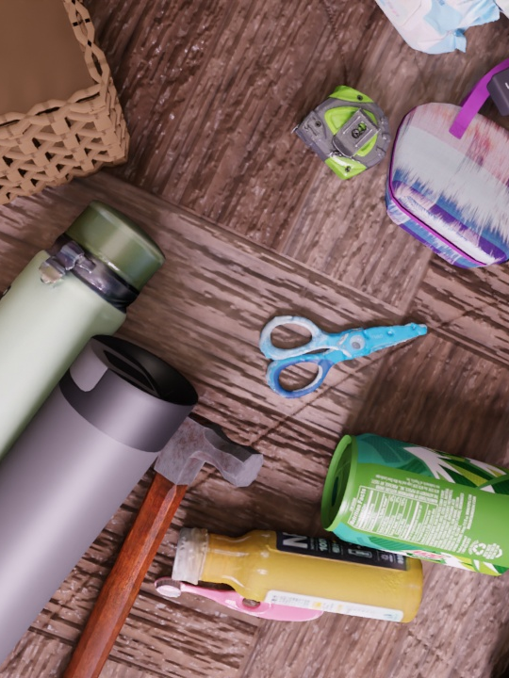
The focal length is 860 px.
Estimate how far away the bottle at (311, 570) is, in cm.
66.0
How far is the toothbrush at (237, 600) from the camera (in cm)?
67.2
